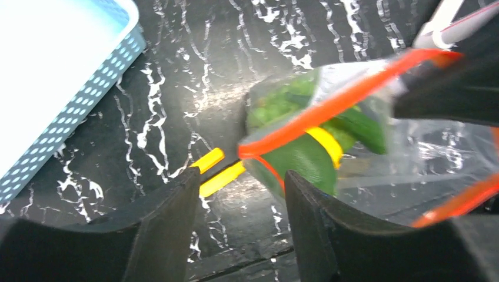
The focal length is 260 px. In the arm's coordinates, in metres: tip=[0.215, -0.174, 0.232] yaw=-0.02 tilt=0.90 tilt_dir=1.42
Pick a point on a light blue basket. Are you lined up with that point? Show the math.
Light blue basket: at (37, 135)
Going straight down, the gripper lands at: (219, 158)
Offset right in the picture ≈ -0.188 m
Offset up in the picture ≈ 0.027 m
Picture right, in the arm's axes = (cos(yaw), sin(yaw)) = (cos(-0.02), sin(-0.02)) = (1.000, -0.020)
Picture up, in the arm's axes = (-sin(yaw), cos(yaw)) = (0.020, 1.000)
Move = offset right × picture right + offset up × picture up = -0.188 × (1.000, -0.020) + 0.027 × (0.020, 1.000) = (-0.187, 0.031) m
Goal = tip + move = (0.215, -0.174) + (-0.187, 0.031) = (0.028, -0.143) m
Distance to move = √((-0.187)² + 0.031²) = 0.190 m
Lined up (within 0.02 m)? 0.190 ≥ 0.02, so no
